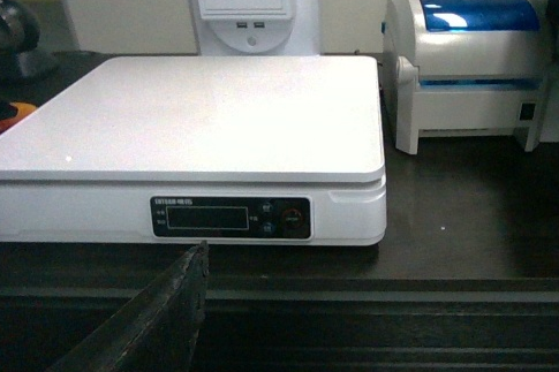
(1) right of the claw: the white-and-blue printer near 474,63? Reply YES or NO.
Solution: YES.
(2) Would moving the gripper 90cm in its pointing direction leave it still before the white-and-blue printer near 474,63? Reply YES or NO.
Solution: NO.
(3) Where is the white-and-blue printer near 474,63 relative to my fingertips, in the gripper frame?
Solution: Right by 11.8cm / down by 9.7cm / forward by 40.9cm.
